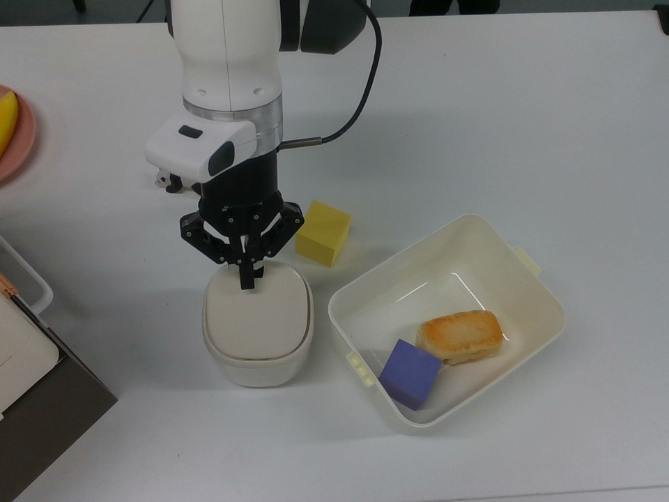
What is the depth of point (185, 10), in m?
0.467
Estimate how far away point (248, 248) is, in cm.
64.3
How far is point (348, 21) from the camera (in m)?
0.553
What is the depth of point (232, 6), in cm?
45.7
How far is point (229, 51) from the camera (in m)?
0.477
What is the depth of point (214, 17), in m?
0.461
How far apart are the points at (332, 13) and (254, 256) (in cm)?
25.2
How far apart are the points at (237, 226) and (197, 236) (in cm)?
4.2
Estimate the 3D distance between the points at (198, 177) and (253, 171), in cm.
7.2
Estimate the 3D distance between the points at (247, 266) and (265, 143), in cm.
16.5
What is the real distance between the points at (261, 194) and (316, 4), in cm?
17.4
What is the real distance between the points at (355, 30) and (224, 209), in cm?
20.8
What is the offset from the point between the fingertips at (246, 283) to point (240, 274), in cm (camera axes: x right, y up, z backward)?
-0.5, 1.1, 1.9
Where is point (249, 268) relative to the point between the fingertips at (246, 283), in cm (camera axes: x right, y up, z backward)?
0.6, 1.8, 2.8
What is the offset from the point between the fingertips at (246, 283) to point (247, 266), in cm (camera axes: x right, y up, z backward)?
0.4, 1.9, 2.9
